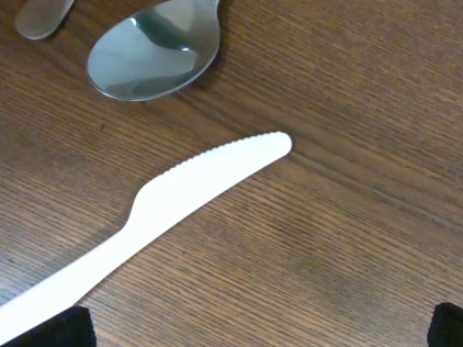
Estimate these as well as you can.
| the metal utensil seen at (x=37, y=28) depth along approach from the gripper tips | 5 in |
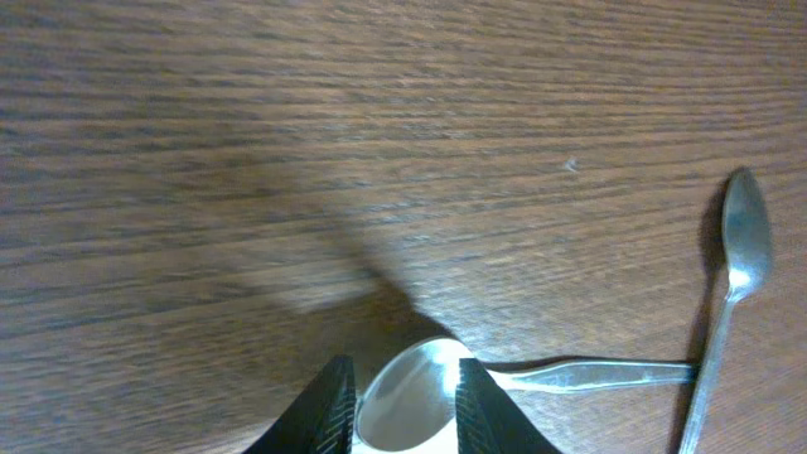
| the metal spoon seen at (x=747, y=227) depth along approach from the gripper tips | 3 in |
